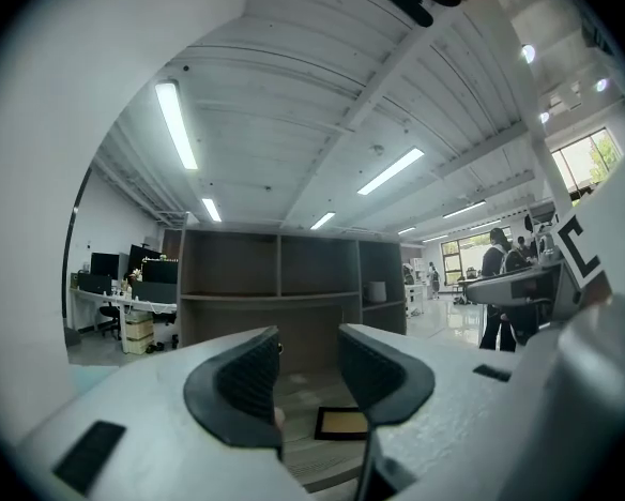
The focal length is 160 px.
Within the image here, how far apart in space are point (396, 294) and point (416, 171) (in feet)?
9.464

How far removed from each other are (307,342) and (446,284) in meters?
5.735

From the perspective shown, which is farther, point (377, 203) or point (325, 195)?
point (377, 203)

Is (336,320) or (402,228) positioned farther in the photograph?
(402,228)

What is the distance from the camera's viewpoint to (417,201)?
3.465 metres

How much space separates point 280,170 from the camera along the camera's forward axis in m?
2.564

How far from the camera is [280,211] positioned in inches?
162.42

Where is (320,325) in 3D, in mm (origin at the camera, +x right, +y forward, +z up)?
(36, 663, -327)

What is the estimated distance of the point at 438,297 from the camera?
14.140 feet

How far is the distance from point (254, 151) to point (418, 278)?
5.313 metres

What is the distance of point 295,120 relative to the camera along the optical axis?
1609 mm

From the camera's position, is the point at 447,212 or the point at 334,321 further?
the point at 447,212

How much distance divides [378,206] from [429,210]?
1.641m

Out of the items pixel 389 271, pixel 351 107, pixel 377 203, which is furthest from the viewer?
pixel 377 203

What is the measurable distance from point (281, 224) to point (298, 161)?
248.0 cm

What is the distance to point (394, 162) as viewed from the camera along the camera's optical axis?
181.6 cm

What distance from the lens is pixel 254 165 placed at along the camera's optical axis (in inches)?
92.80

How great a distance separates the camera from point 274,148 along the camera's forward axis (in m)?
2.045

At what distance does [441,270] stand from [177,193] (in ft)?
24.483

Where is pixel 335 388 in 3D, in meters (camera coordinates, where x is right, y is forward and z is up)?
(0.084, 0.469, -0.485)

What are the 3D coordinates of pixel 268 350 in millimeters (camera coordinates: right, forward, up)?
(-25, 81, -57)

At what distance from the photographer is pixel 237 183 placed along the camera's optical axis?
2.797m

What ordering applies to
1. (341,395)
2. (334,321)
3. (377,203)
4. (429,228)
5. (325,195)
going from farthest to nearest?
(429,228)
(377,203)
(325,195)
(334,321)
(341,395)
